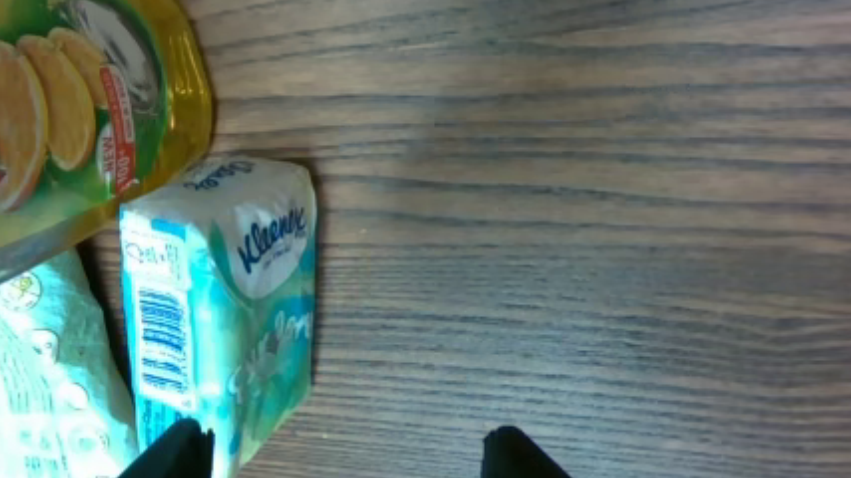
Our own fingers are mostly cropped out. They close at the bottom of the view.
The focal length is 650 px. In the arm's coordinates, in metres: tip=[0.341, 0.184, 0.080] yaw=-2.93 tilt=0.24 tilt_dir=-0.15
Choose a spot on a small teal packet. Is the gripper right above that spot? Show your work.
Small teal packet: at (222, 230)
Going straight down, the gripper lands at: (439, 243)
Error right in the image ≈ -0.040 m
Error up in the image ≈ 0.017 m
Image right, in the arm's axes = (cos(yaw), sin(yaw)) = (cos(-2.93), sin(-2.93)) = (-0.978, -0.210)
Image up, in the arm's axes = (-sin(yaw), cos(yaw)) = (0.210, -0.978)
Move = error right × image right + error up × image up = -0.040 × (-0.978, -0.210) + 0.017 × (0.210, -0.978) = (0.043, -0.008) m
New position = tip + move = (0.341, 0.184) + (0.043, -0.008) = (0.384, 0.176) m
Length of the move = √(0.043² + (-0.008)²) = 0.044 m
Lined up (within 0.02 m)? 0.044 ≥ 0.02, so no
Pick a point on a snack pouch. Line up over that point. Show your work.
Snack pouch: at (14, 383)
Going straight down, the gripper lands at: (439, 243)
Error right in the image ≈ -0.131 m
Error up in the image ≈ -0.054 m
Image right, in the arm's axes = (cos(yaw), sin(yaw)) = (cos(-2.93), sin(-2.93)) = (-0.978, -0.210)
Image up, in the arm's axes = (-sin(yaw), cos(yaw)) = (0.210, -0.978)
Move = error right × image right + error up × image up = -0.131 × (-0.978, -0.210) + (-0.054) × (0.210, -0.978) = (0.117, 0.080) m
New position = tip + move = (0.341, 0.184) + (0.117, 0.080) = (0.458, 0.264) m
Length of the move = √(0.117² + 0.080²) = 0.142 m
Lined up already (within 0.02 m)? 0.142 ≥ 0.02, so no
